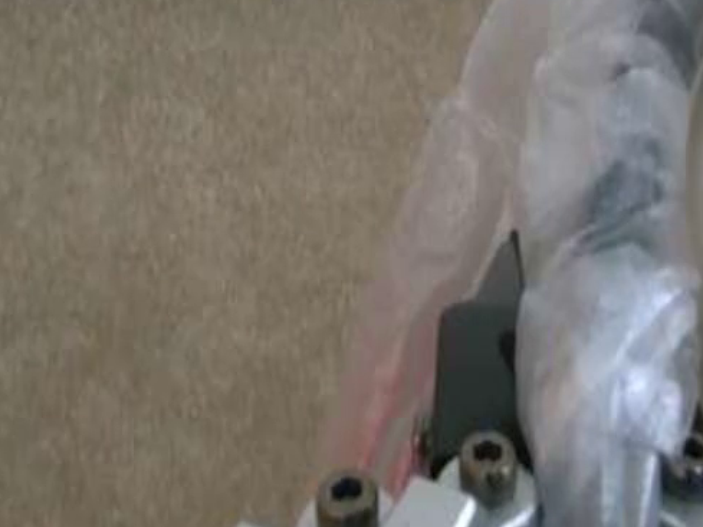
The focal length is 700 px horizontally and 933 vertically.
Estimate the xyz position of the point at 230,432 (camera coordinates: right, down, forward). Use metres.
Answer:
(-0.085, 0.092, 0.530)

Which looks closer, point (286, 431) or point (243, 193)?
point (286, 431)

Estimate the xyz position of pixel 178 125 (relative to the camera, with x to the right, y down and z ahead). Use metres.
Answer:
(-0.142, -0.087, 0.634)

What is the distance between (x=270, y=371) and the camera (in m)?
0.557

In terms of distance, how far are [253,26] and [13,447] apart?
34.2cm

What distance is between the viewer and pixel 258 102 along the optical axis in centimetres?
66.2

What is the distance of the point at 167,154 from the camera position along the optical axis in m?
0.619

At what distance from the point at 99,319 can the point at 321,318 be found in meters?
0.161

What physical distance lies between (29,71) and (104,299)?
171 millimetres

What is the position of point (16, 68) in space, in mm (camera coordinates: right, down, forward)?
(-263, -117, 621)

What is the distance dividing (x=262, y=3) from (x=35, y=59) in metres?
0.194

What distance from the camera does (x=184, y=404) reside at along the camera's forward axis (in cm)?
53.2

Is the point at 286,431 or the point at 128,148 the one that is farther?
the point at 128,148

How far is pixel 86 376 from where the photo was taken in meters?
0.525

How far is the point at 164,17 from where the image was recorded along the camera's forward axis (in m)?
0.666

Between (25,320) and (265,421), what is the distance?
0.560 feet

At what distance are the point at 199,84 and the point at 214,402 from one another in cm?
23.1

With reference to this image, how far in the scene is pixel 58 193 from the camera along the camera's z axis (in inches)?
22.94

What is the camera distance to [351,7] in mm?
720

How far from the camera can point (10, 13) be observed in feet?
2.078
